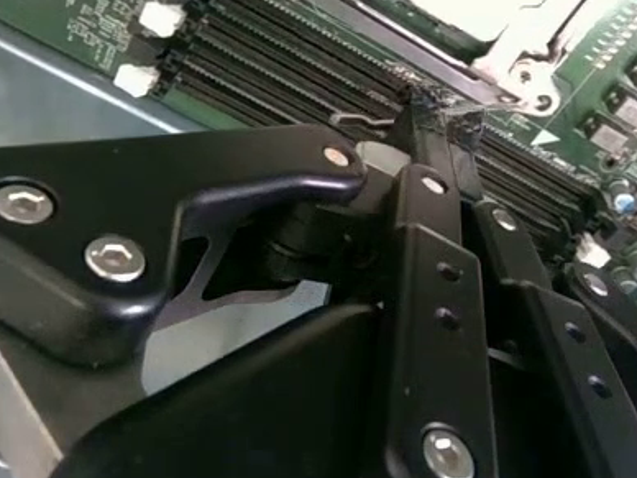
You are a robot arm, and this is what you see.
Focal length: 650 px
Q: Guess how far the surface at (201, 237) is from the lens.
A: roughly 3.8 inches
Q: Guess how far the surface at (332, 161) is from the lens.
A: roughly 4.4 inches
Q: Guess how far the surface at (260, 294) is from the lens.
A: roughly 4.4 inches
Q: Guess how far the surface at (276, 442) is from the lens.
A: roughly 2.6 inches
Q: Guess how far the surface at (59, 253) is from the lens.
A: roughly 2.8 inches
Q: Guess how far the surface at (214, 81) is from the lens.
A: roughly 7.7 inches
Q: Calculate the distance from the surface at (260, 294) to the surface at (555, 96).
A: roughly 4.7 inches
